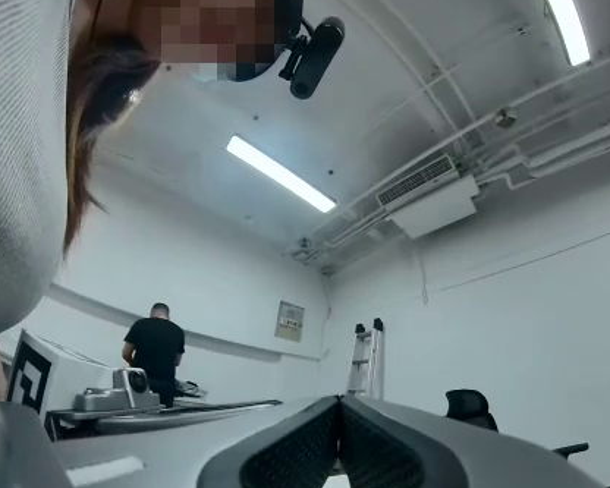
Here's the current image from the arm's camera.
1. need distance the ladder near [362, 358] to the spot at pixel [399, 123]
[feet] Leave out the unit.
9.0
2. What's nearer the camera in this picture, the ladder near [362, 358] or the spot at pixel [399, 123]?
spot at pixel [399, 123]
3. What depth does the camera see the spot at pixel [219, 307] at in feet? Leave out the unit.
8.7
4. which is deeper the spot at pixel [380, 100] or the spot at pixel [200, 220]
spot at pixel [200, 220]
5. The spot at pixel [491, 173] or the spot at pixel [345, 82]: which one is nearer the camera?
spot at pixel [491, 173]
